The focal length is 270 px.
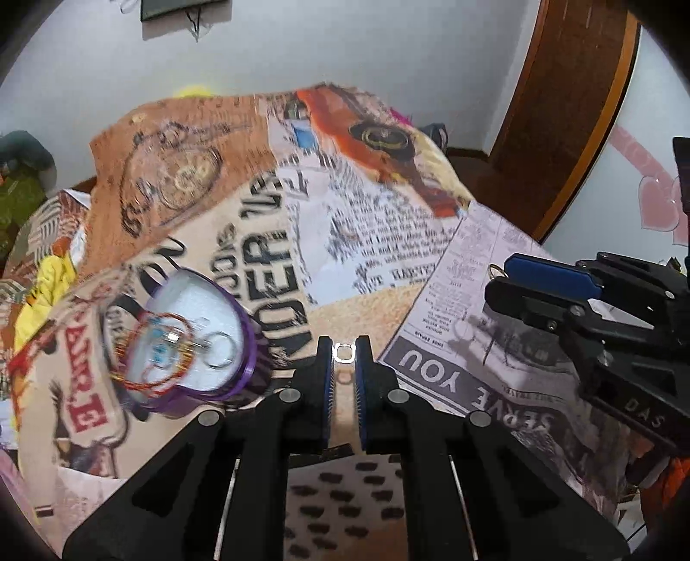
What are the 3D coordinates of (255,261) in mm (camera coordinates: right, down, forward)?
(-75, -14, 214)

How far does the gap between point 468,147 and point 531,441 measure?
221.3 cm

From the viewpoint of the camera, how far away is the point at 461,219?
0.926 ft

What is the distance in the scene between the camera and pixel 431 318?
0.195 metres

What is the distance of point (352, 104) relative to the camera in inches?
22.26

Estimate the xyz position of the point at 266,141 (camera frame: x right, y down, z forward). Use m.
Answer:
(-0.134, -0.233, 0.395)

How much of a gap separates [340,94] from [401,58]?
94.7 centimetres

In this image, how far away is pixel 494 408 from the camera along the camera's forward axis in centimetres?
14.2

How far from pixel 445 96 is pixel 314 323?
181.6cm

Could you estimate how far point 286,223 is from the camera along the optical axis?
0.232 metres

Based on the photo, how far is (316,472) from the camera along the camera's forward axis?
11.4 cm

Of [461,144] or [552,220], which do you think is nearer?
[552,220]

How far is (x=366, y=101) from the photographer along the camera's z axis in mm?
577

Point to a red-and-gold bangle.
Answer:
(151, 358)

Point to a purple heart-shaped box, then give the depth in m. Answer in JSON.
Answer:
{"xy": [199, 336], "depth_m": 0.144}

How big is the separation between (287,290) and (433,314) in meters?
0.116

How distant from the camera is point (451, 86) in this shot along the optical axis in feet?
4.214

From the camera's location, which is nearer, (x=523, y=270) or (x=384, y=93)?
(x=523, y=270)

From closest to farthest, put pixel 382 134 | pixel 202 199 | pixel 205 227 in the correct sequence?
pixel 205 227
pixel 202 199
pixel 382 134

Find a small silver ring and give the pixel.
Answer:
[344,352]
